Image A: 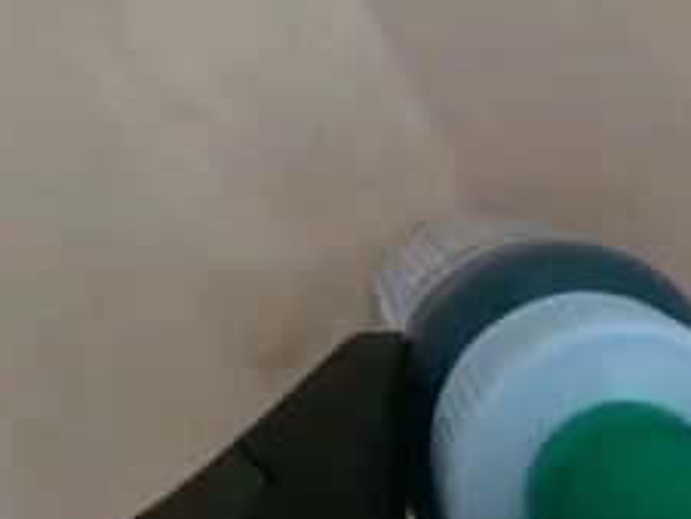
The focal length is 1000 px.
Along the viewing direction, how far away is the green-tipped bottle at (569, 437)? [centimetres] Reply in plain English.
7.3 centimeters, roughly.
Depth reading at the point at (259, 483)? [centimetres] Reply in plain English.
Depth: 7.0 centimeters.
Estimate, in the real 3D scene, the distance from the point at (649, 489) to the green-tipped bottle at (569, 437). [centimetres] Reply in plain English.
Looks like 0.9 centimeters.
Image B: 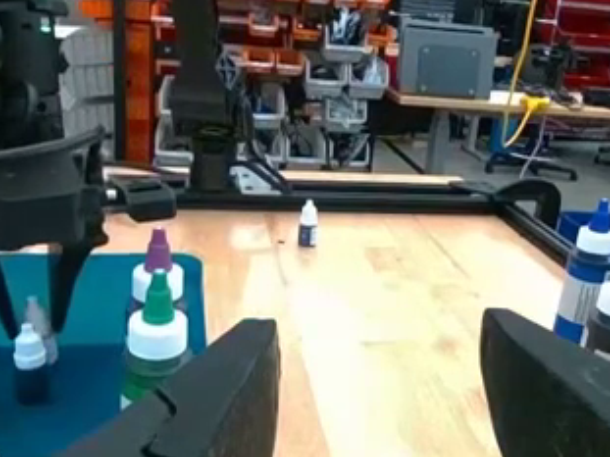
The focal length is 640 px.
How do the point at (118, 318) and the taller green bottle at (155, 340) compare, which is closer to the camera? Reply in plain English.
The taller green bottle at (155, 340) is nearer.
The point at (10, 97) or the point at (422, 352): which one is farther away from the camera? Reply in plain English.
That's the point at (422, 352).
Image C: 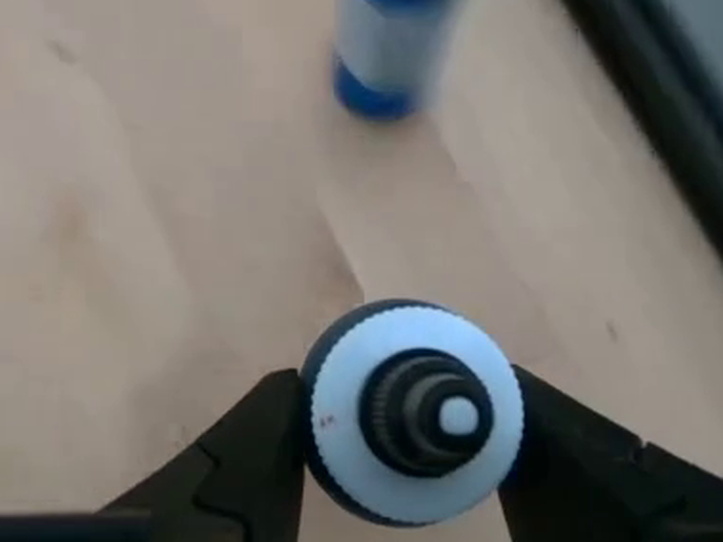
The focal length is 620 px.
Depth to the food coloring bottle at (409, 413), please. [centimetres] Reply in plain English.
Its depth is about 7.3 centimeters.
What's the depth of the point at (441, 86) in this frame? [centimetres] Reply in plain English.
Its depth is about 20.7 centimeters.
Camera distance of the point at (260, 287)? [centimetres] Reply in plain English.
I'd estimate 18.6 centimeters.
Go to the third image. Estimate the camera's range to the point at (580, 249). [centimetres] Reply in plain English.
About 19.8 centimeters from the camera.
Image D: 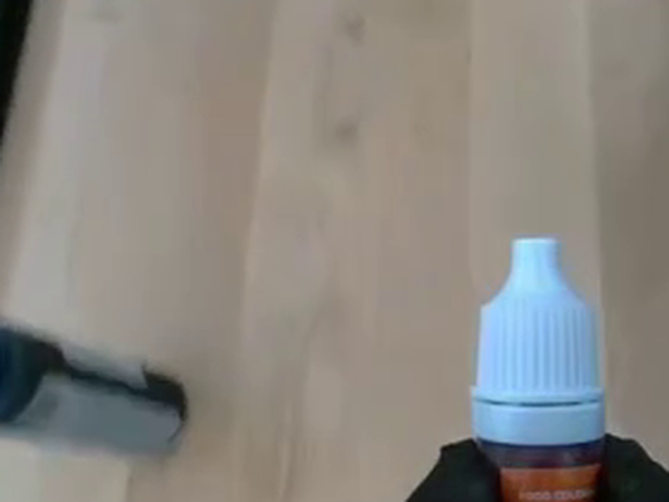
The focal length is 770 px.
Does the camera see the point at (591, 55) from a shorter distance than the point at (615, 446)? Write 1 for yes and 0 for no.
0
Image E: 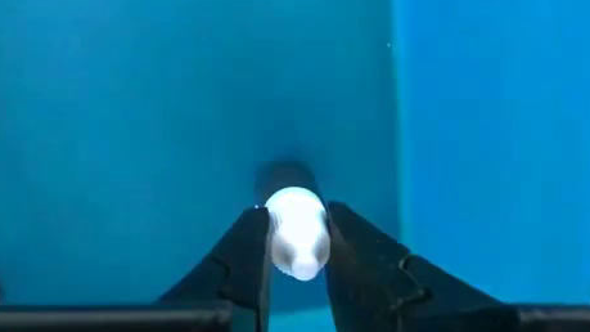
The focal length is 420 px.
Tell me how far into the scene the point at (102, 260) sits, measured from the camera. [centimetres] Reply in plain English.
About 13.0 centimeters from the camera.
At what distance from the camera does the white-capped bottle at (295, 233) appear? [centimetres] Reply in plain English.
Roughly 9.4 centimeters.
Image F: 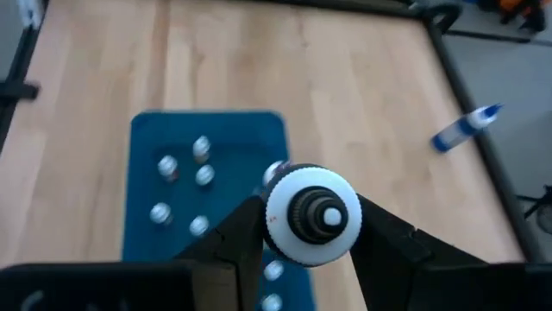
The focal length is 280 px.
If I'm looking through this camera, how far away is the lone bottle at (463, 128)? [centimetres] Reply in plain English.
Depth: 43.0 centimeters.
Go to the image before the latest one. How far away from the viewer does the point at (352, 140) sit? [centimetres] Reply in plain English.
About 13.0 centimeters from the camera.
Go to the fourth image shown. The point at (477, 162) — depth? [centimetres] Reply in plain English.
Estimated at 28.0 centimeters.
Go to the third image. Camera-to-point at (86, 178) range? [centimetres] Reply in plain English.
Estimated at 18.8 centimeters.
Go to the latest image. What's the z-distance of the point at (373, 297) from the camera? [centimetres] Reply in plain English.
Close to 7.9 centimeters.
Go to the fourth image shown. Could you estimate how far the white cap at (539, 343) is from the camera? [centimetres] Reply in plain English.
Its depth is about 9.1 centimeters.
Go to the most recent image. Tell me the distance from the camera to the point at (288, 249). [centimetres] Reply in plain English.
7.9 centimeters from the camera.
